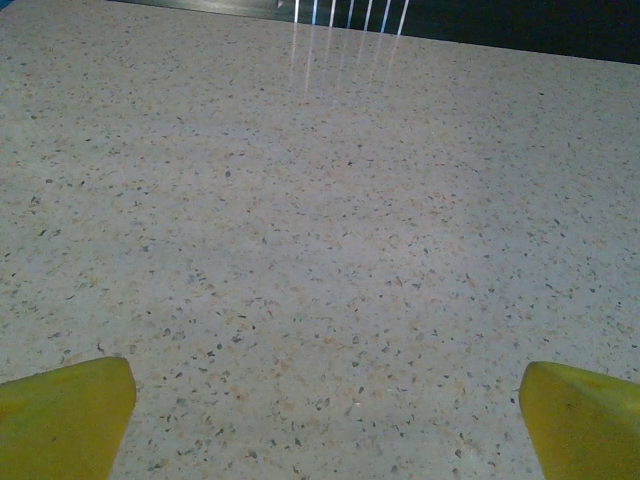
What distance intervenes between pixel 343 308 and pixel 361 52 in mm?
290

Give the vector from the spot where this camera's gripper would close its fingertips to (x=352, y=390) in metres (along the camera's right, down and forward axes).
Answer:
(0.012, 0.029, 0.070)

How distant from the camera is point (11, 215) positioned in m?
0.201

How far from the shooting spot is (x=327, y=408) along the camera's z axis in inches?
6.20

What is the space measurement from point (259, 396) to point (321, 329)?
0.133 feet

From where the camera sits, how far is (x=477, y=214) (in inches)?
9.66

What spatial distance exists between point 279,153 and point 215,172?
0.150ft

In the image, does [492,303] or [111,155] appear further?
[111,155]

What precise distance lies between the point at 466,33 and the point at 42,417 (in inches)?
19.57

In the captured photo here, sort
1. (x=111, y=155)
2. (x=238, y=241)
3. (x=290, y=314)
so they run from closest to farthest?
(x=290, y=314), (x=238, y=241), (x=111, y=155)

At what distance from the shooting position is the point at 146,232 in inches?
8.06

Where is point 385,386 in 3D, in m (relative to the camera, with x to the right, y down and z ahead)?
(0.028, 0.063, 0.166)

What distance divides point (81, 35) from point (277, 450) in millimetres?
374

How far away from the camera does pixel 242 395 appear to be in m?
0.157

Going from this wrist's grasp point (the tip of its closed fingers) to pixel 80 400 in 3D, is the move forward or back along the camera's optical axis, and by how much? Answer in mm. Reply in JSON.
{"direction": "back", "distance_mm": 18}

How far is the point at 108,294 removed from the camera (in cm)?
17.8

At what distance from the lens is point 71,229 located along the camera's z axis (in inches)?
7.86

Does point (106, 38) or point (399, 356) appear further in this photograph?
point (106, 38)

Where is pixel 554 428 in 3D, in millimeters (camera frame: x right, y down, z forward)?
(49, 39, 80)

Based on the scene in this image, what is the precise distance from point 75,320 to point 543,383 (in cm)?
17.7

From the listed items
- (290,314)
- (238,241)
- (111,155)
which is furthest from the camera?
(111,155)

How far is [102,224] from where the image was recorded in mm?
205

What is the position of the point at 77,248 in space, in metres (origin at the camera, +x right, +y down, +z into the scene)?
(-0.121, 0.005, 0.193)

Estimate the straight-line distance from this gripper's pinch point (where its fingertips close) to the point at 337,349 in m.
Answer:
0.083

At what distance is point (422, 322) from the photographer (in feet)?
0.620

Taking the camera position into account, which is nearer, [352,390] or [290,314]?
[352,390]

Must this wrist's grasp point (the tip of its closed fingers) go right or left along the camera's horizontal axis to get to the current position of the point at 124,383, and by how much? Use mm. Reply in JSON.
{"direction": "left", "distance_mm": 47}
